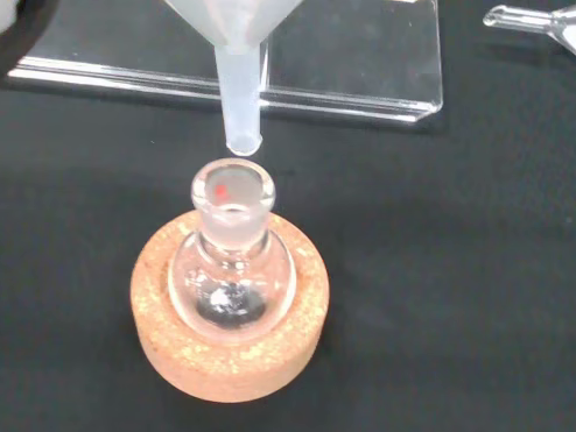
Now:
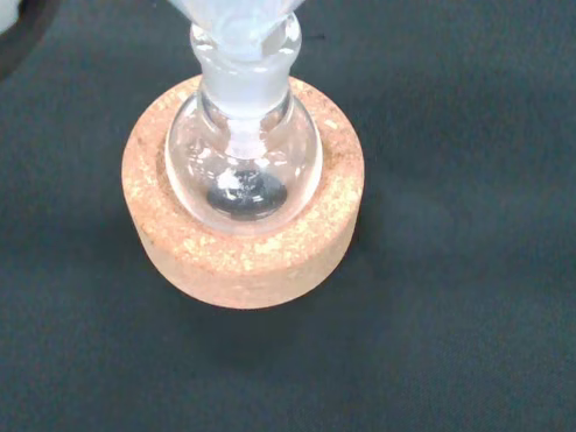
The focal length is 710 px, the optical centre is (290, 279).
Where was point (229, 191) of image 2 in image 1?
[219, 306]
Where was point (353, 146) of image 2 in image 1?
[320, 270]
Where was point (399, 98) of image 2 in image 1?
[354, 224]
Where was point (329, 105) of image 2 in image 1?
[300, 236]
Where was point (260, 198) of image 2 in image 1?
[244, 311]
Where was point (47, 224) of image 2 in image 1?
[59, 329]
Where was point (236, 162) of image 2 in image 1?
[226, 284]
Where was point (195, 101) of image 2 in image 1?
[193, 237]
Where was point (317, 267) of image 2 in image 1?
[289, 368]
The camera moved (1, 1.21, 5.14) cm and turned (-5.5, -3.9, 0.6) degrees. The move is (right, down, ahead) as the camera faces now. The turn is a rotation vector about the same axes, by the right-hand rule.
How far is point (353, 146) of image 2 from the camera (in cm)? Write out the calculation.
Same point in image 1: (320, 270)
Lens distortion: small
With the camera's turn undone = (320, 270) rotated by (5.5, 3.9, -0.6) degrees = (369, 201)
Disparity in y = 201 - 146 = 55 px
Pixels from centre = 201 - 279 = -78 px
Depth = (focal length * move down - pixels from centre * move ahead) / disparity = (710 * 1.21 - (-78) * 5.14) / 55 = (859.1 - (-400.92)) / 55 = 1260.02 / 55 = 22.9 cm
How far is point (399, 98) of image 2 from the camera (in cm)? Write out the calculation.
Same point in image 1: (354, 224)
Lens distortion: small
With the camera's turn undone = (354, 224) rotated by (5.5, 3.9, -0.6) degrees = (403, 153)
Disparity in y = 153 - 98 = 55 px
Pixels from centre = 153 - 279 = -126 px
Depth = (focal length * move down - pixels from centre * move ahead) / disparity = (710 * 1.21 - (-126) * 5.14) / 55 = (859.1 - (-647.64)) / 55 = 1506.74 / 55 = 27.4 cm
